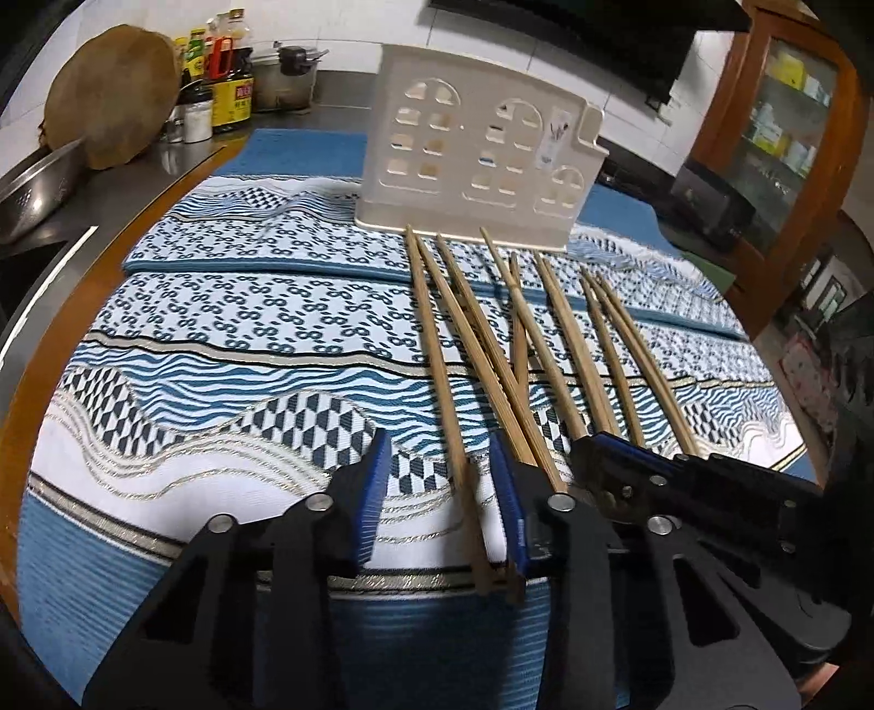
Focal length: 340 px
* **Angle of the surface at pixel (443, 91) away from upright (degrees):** 1
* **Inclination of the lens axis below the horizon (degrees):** 48
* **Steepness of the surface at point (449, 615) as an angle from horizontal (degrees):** 0
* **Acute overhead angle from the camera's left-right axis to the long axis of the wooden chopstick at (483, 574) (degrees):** 78
